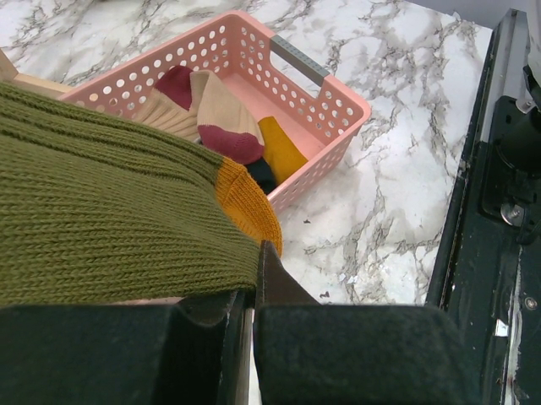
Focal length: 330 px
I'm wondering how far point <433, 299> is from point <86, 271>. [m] 0.328 metres
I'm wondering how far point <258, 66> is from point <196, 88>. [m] 0.085 metres
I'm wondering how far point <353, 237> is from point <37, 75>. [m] 0.446 metres
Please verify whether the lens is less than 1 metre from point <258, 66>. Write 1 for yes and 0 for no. 1
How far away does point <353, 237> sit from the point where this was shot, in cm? 35.1 centimetres
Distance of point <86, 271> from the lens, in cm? 8.8 centimetres
